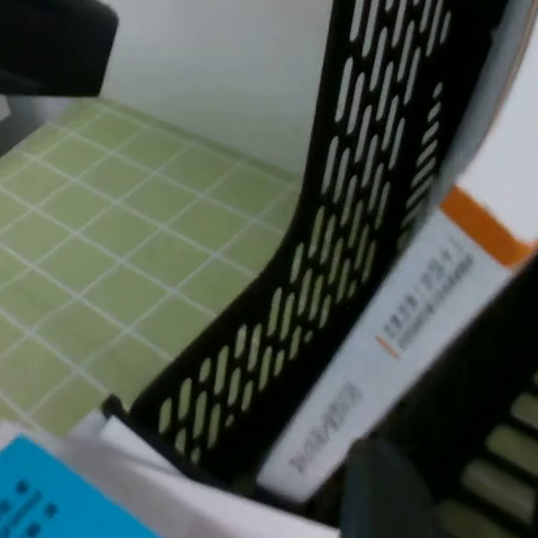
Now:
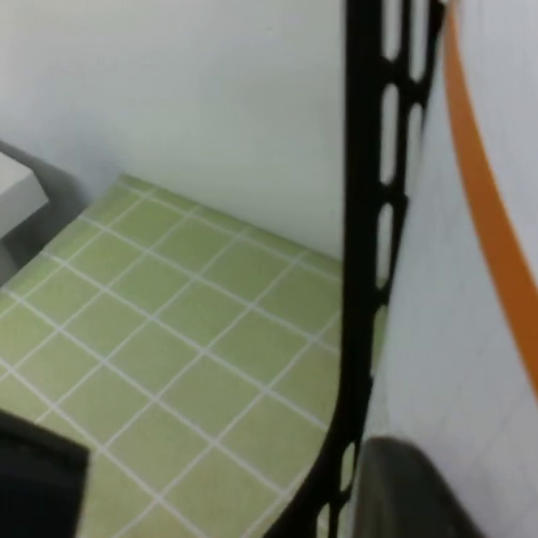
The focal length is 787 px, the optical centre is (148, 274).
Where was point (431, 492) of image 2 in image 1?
on the gripper
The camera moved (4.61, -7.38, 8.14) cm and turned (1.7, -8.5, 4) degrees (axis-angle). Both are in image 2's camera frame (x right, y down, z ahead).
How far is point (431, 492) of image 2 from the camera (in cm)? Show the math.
In image 1: it moves with the camera, so can't triangulate
Estimated depth ≈ 9.3 cm
